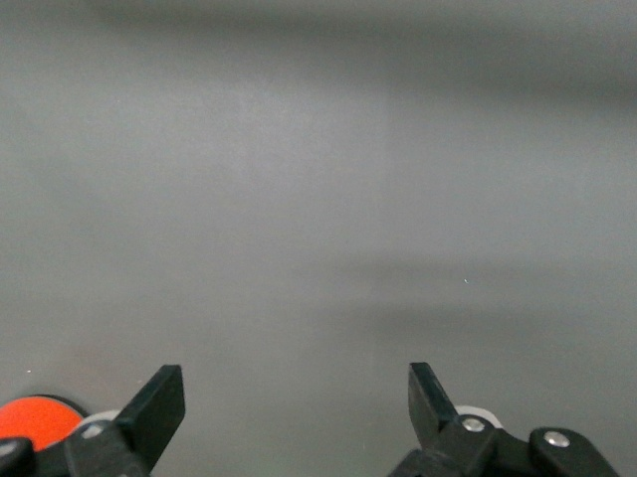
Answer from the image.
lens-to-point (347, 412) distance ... 63.1 centimeters.
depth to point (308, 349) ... 61.4 centimeters.
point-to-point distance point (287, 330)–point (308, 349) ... 4.6 centimeters.
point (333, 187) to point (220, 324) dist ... 28.0 centimeters.
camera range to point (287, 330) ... 61.0 centimeters.
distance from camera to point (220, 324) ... 61.2 centimeters.
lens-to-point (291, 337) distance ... 61.2 centimeters.
